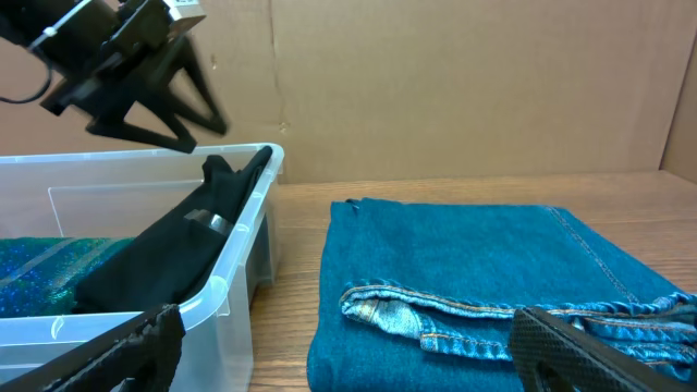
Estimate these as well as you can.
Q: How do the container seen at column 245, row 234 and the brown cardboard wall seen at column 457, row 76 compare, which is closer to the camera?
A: Looks like the container.
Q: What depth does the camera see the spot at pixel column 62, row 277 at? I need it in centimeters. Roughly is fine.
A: Close to 32 centimeters.
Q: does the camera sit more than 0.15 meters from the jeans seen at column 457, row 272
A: Yes
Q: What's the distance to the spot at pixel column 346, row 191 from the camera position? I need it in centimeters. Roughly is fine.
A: 60 centimeters, roughly.
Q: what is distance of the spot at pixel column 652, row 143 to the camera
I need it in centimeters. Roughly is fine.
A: 62 centimeters.
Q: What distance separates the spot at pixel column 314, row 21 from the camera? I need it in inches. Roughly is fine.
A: Approximately 21 inches.
